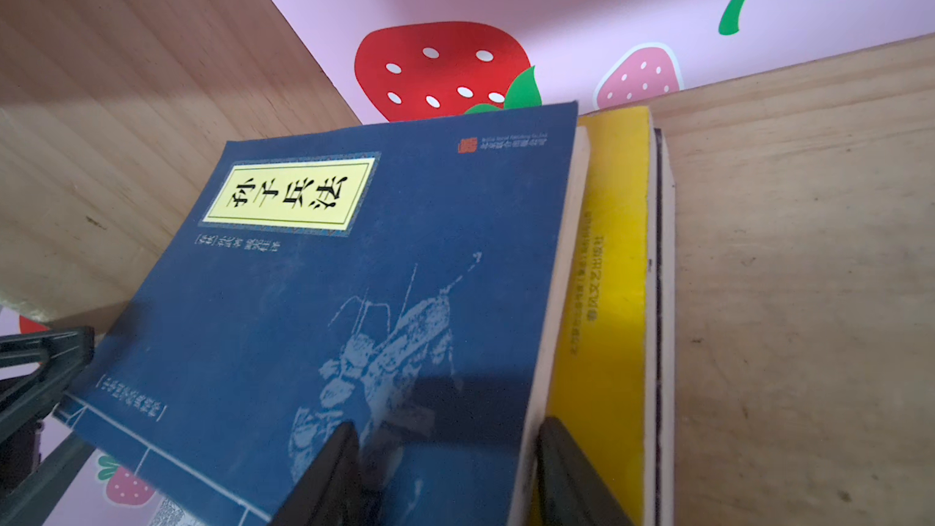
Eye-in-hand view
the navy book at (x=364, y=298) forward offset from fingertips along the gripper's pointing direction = 4 centimetres
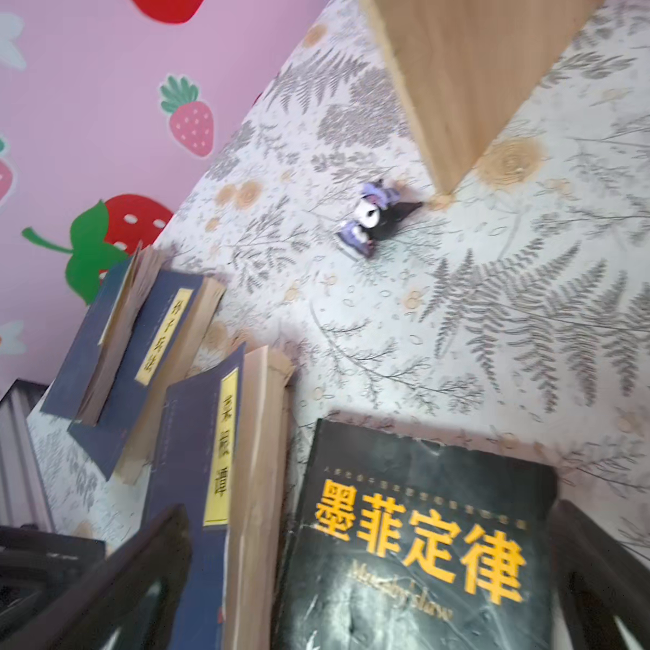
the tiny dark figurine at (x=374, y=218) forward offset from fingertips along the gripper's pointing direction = 21 centimetres
